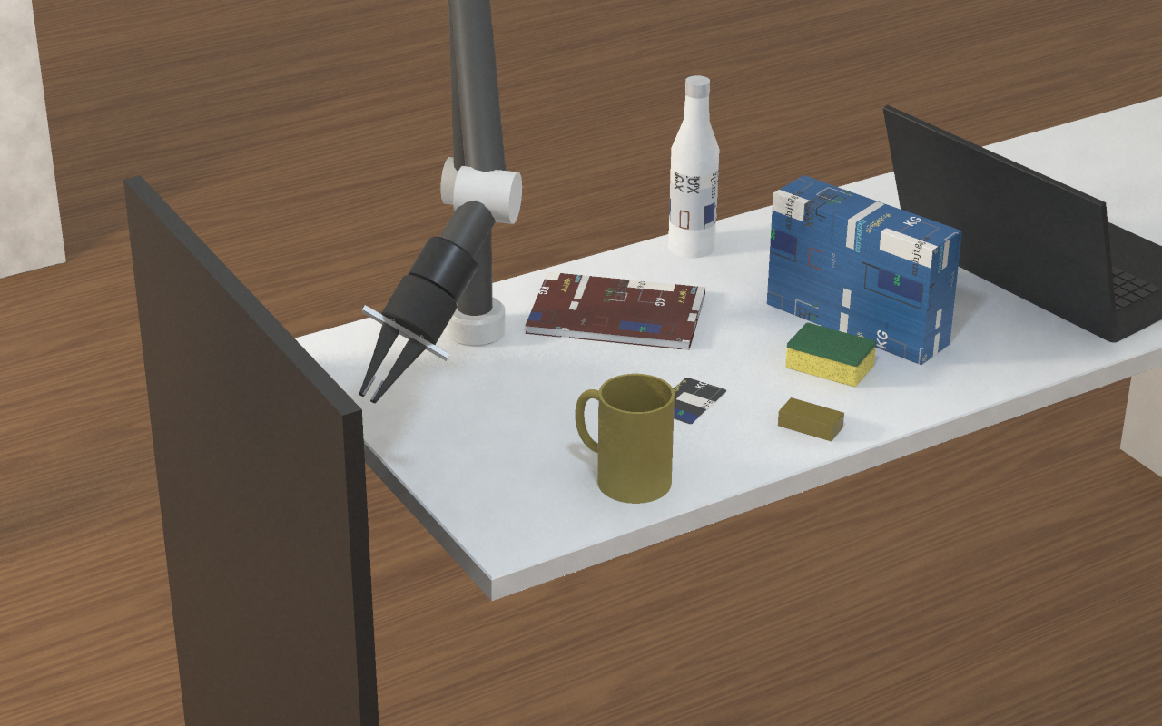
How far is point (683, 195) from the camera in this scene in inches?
107.56

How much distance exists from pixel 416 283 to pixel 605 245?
1.965 meters

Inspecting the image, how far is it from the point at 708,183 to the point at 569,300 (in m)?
0.238

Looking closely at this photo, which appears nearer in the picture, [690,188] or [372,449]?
[372,449]

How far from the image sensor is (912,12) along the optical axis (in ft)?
16.953

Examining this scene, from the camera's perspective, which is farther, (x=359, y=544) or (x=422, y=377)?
(x=422, y=377)

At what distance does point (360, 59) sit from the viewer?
193.22 inches

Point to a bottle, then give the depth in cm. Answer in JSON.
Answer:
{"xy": [694, 177], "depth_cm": 271.5}

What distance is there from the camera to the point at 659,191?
4.352 metres

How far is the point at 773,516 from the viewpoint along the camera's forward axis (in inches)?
133.73

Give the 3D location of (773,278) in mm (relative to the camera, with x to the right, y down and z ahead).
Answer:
(234, -103, 2648)

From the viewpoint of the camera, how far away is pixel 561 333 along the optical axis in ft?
8.534

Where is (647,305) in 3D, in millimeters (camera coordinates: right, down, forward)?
(81, -70, 2646)

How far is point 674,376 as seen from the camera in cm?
252.9

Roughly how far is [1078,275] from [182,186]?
89.55 inches

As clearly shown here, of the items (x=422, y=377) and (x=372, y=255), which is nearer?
(x=422, y=377)

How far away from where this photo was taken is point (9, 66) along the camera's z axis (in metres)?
3.847

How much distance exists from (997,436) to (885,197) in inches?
31.71
